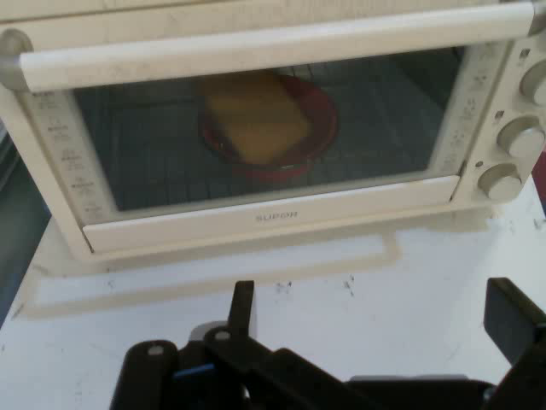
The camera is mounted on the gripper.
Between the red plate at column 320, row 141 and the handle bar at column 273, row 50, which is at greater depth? red plate
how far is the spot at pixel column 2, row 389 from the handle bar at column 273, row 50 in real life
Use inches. 16.2
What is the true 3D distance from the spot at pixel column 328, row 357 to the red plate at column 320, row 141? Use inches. 8.3
